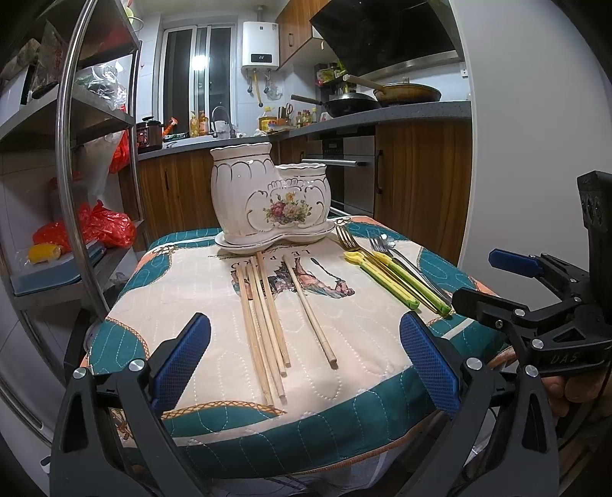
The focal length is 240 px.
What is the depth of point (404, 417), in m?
0.113
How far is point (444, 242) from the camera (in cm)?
55.4
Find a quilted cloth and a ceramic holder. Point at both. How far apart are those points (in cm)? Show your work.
Quilted cloth: at (191, 290), depth: about 24.1 cm
Ceramic holder: at (270, 198), depth: about 29.8 cm
Offset in the image plane: about 13.9 cm
Depth offset = 29.8 - 24.1 = 5.7 cm
Total distance = sqrt(offset in the image plane^2 + depth offset^2) = sqrt(13.9^2 + 5.7^2) = 15.0 cm
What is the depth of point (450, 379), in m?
0.060
